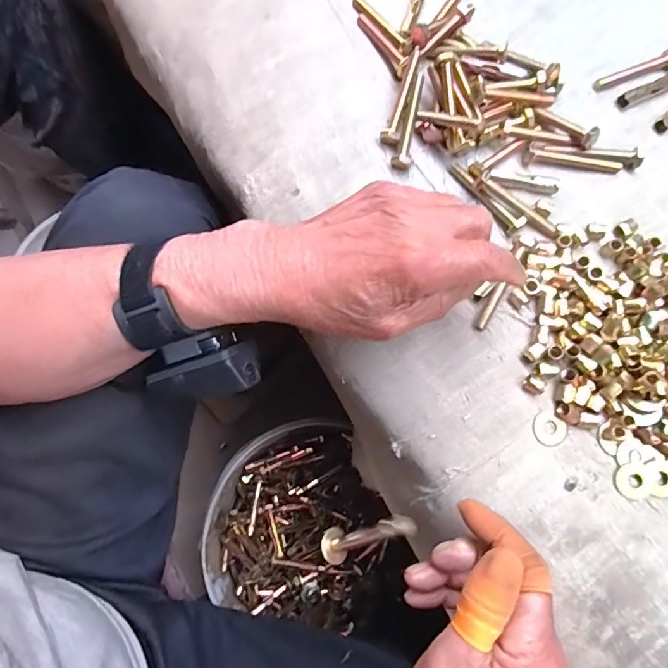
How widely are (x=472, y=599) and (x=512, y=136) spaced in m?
0.292

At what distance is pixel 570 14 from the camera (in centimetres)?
36.9

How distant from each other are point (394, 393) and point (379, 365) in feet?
0.067

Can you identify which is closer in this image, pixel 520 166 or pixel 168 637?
pixel 520 166

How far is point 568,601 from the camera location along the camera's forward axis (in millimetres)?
264

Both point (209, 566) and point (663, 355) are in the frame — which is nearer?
point (663, 355)

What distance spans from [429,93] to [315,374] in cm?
48.0

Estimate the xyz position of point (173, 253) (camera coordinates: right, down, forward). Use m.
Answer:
(-0.088, -0.044, 0.265)

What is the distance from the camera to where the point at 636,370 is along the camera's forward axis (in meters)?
0.281

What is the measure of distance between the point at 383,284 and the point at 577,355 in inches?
5.55

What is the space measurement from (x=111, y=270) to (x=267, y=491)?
0.384 meters

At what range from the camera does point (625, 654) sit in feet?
0.838

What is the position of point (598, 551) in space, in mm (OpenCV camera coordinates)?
(150, 124, 269)

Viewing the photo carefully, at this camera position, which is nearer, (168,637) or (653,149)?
(653,149)

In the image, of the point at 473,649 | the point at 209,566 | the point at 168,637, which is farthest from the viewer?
the point at 209,566

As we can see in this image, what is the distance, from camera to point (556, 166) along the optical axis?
13.19 inches

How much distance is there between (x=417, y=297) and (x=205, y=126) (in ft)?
0.748

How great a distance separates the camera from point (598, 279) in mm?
304

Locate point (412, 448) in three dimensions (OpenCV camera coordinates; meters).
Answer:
(0.049, 0.072, 0.297)

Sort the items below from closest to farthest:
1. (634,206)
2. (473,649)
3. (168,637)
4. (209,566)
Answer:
1. (473,649)
2. (634,206)
3. (168,637)
4. (209,566)

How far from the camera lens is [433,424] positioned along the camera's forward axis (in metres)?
0.291

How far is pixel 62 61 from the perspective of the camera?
0.478m

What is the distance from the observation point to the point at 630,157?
1.070ft
